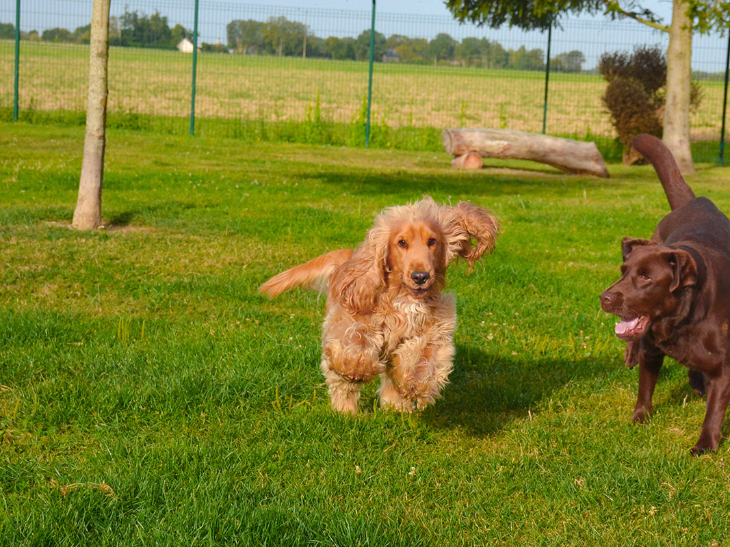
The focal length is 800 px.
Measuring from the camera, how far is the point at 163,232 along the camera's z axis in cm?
876

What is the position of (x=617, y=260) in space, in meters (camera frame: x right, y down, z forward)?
(2.72, -0.14, 8.54)

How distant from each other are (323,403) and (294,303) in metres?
2.09

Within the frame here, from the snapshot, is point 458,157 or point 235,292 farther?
point 458,157

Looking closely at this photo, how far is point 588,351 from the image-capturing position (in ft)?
19.3

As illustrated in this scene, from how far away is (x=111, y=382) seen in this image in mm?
4594

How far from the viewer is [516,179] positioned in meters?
15.4

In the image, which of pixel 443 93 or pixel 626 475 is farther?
pixel 443 93

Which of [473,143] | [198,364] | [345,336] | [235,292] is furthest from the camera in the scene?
[473,143]

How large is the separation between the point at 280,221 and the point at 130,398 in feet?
16.9

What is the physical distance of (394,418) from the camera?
4447 mm

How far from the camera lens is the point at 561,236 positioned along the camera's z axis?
384 inches

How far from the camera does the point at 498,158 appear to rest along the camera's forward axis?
1737cm

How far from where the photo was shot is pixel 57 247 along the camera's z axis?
25.2ft

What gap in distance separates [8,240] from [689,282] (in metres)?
6.35

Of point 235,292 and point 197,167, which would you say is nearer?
point 235,292

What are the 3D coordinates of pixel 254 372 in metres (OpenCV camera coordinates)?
(-0.67, 0.60, 4.84)

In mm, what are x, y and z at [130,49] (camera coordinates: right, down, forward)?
(-7065, -6748, 24097)

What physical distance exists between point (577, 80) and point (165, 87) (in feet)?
73.8

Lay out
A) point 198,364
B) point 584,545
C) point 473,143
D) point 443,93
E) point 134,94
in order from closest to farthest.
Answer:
point 584,545 < point 198,364 < point 473,143 < point 134,94 < point 443,93

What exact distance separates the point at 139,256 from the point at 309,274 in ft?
10.3

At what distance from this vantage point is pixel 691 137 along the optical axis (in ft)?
86.0

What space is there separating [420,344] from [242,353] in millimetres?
1501
